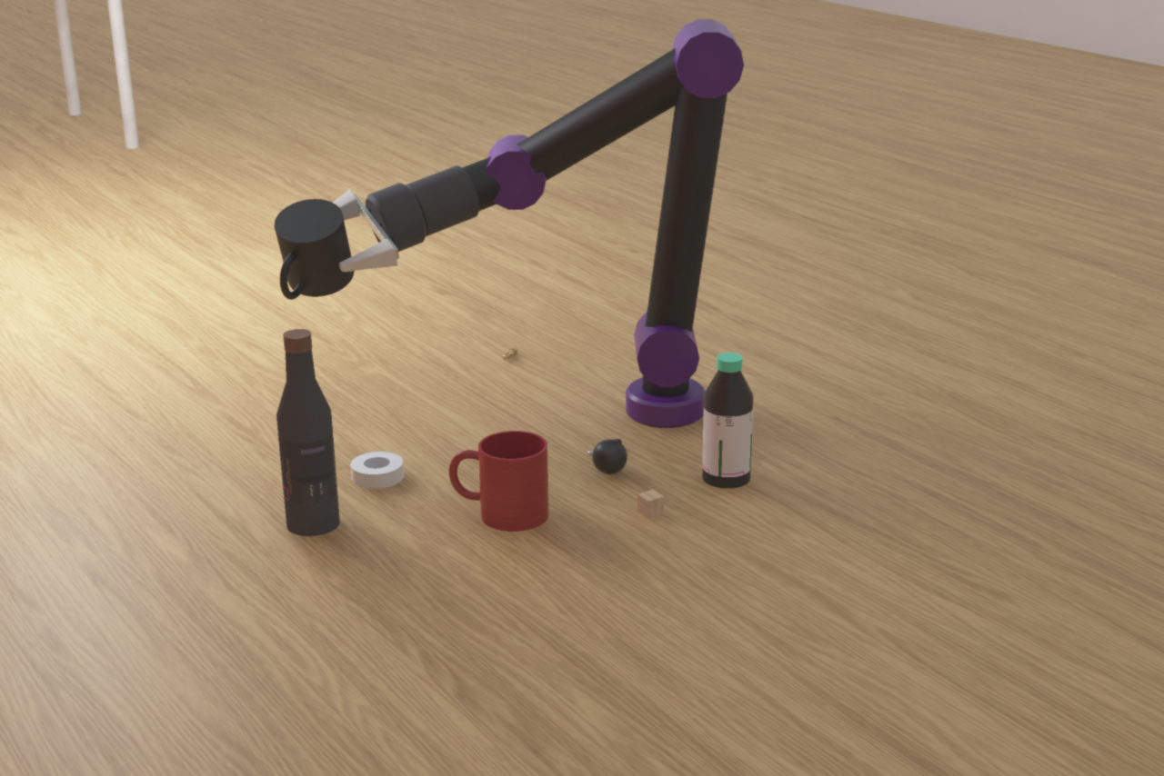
| the bottle near (727,425) / the cube near (650,503) distance (meters) | 0.13 |
| estimated depth of the spot at pixel (454,535) (meters) | 1.76 |
| the cube near (650,503) camera distance (meters) | 1.79 |
| camera range to the bottle near (727,425) (meters) | 1.83 |
| the mug near (508,480) depth (meters) | 1.75 |
| depth at the spot at pixel (392,173) (meters) | 3.17 |
| the spot at pixel (392,228) camera distance (meters) | 1.96 |
| camera depth of the spot at pixel (207,611) (meters) | 1.62 |
